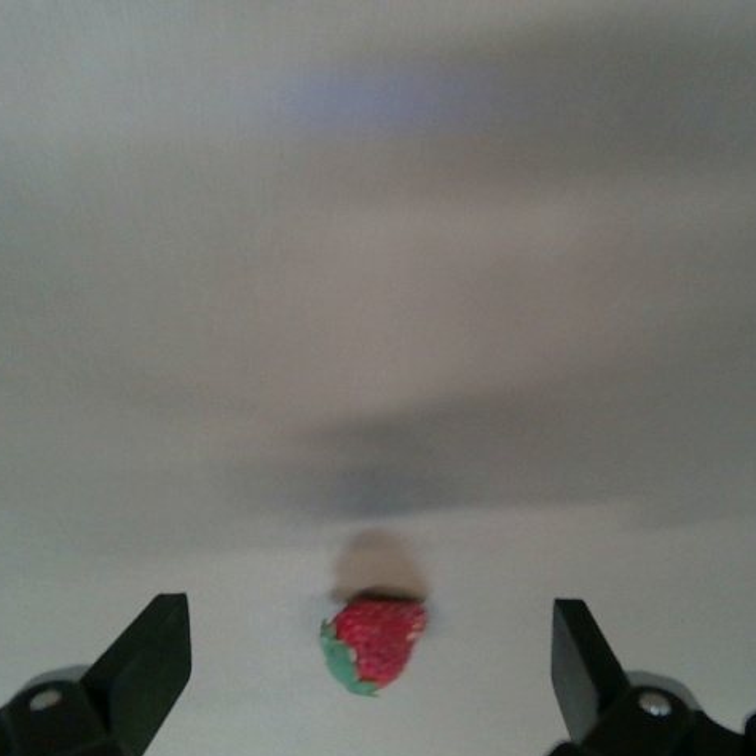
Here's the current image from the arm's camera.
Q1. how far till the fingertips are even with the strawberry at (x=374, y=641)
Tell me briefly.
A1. 35 millimetres in the pointing direction.

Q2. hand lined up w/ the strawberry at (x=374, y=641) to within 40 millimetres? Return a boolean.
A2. True

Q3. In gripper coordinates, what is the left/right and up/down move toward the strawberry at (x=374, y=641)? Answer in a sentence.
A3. You'd move 3 millimetres to the left and 29 millimetres down.

